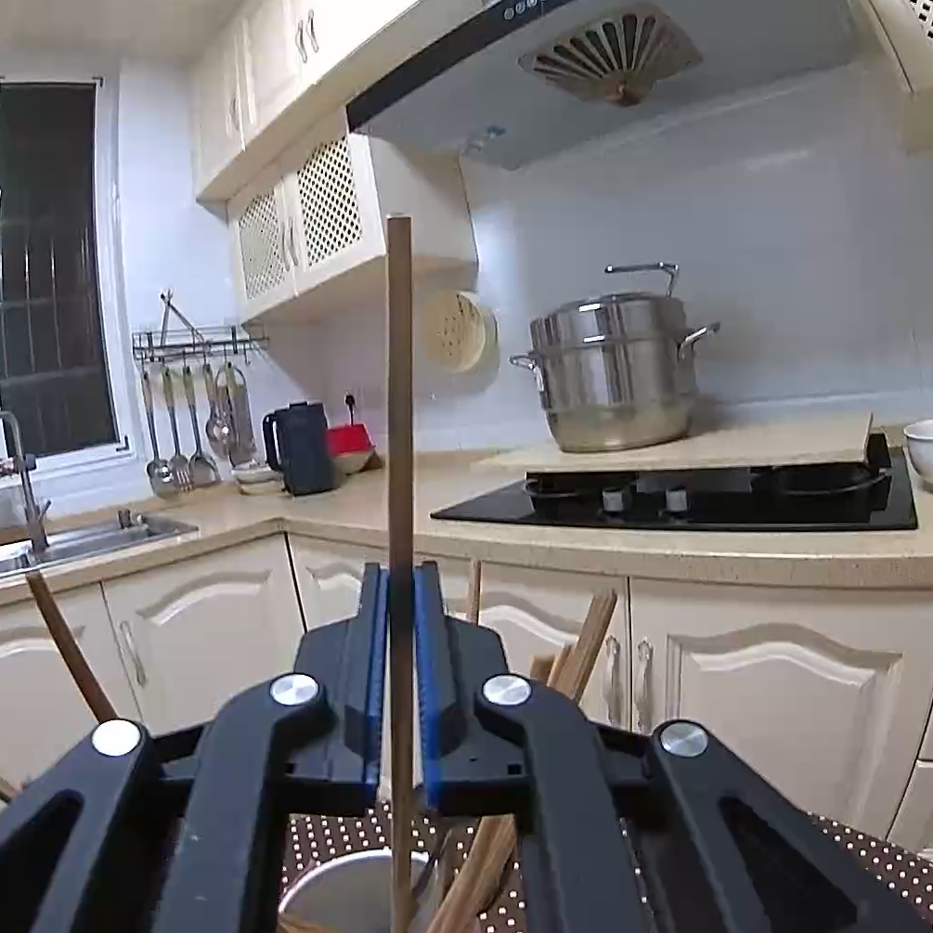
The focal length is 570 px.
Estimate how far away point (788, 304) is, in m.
0.890
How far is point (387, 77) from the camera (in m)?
0.887
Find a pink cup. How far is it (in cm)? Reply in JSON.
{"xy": [347, 889], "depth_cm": 18.9}
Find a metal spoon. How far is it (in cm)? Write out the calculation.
Location: (202, 470)
Edge pixels: (183, 366), (207, 486)
Apparent size = √((207 − 183)² + (486 − 366)²) = 122 px
Real size ≈ 37.9 cm
Depth = focal length × real size / apparent size = 570 × 37.9 / 122 = 177.1 cm
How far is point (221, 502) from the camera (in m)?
1.533
